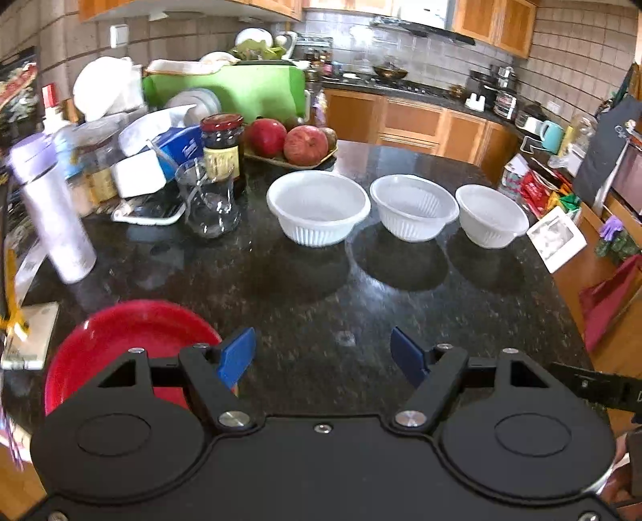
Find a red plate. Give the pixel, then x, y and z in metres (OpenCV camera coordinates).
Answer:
[124, 341], at (-0.193, 0.077, 0.233)

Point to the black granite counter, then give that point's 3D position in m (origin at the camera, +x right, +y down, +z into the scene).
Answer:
(321, 289), at (-0.005, 0.030, 0.317)

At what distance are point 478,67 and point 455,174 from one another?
2.685 m

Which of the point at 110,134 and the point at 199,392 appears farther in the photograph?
the point at 110,134

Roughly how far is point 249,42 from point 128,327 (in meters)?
1.772

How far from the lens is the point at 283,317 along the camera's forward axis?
28.6cm

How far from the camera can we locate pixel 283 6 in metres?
1.266

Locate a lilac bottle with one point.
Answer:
[52,209]

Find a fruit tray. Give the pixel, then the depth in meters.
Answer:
(297, 142), 0.469 meters

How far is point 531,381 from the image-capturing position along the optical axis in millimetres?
71

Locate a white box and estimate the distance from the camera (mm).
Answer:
(555, 238), 1208 mm

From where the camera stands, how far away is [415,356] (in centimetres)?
10.4

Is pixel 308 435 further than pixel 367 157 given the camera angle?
No

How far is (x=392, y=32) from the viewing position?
2.127 m

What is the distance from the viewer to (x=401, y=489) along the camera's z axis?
0.039 m

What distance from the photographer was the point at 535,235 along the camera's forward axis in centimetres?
131.0

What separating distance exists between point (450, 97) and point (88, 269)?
9.224ft

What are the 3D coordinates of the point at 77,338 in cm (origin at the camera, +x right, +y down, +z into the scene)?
(-23.1, 7.2, 20.0)

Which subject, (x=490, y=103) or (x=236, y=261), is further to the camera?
(x=490, y=103)

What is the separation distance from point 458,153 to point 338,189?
2.461 metres

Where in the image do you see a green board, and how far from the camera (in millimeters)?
[240, 90], 560 millimeters

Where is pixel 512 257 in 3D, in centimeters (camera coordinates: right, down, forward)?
(28.1, -0.5, 38.9)

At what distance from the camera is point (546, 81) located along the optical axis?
1642 millimetres
